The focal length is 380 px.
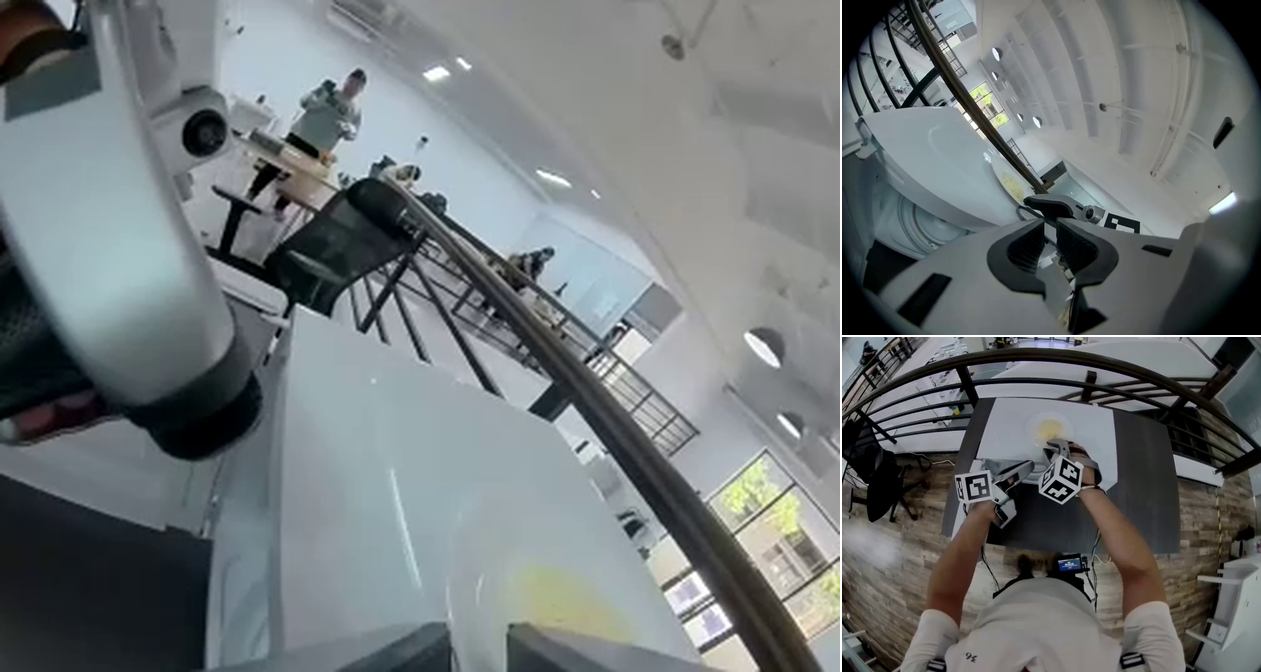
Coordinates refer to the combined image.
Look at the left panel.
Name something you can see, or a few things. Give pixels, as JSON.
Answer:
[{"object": "food", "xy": [557, 603]}]

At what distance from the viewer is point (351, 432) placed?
17.4 cm

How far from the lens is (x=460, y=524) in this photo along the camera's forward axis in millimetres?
155

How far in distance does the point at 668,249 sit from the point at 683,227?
0.337 m

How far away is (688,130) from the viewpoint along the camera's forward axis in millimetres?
3337

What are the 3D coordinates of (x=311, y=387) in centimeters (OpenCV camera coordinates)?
(-5.4, 2.4, 18.8)

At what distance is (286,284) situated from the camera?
1834mm

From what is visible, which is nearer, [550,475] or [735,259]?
[550,475]

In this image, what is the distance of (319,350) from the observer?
0.223 metres

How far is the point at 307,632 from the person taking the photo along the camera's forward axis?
0.085 m

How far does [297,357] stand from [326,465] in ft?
0.244

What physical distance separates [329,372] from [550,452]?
18.5 cm

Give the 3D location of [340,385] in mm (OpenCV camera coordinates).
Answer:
(-43, 25, 203)

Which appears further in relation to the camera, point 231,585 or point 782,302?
point 782,302

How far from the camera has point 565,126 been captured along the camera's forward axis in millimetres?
3415

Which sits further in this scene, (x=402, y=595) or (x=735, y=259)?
(x=735, y=259)

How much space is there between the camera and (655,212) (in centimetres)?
390.9

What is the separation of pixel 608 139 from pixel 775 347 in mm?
2743
